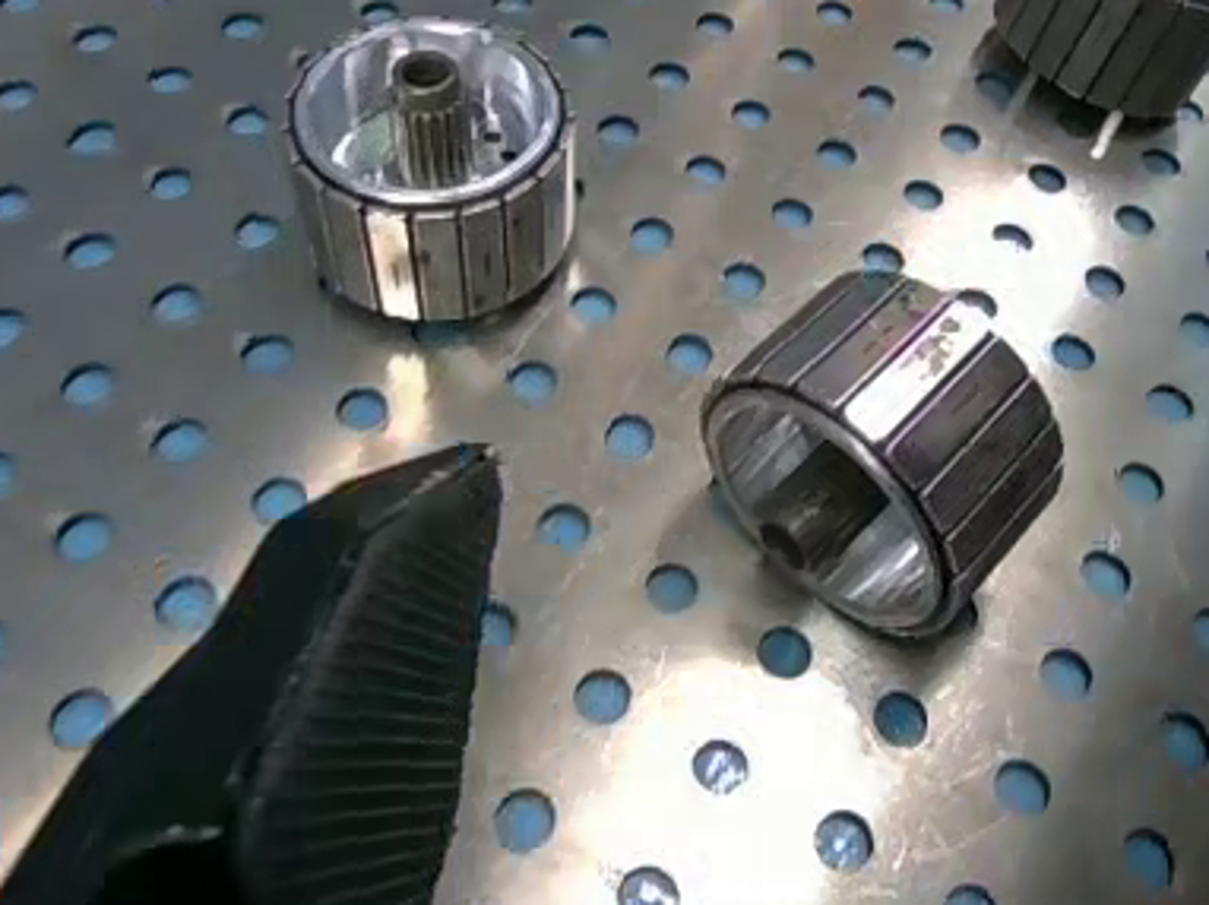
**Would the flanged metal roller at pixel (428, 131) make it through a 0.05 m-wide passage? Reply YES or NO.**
YES

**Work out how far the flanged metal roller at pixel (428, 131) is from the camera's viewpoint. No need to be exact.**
Looks like 15 cm.

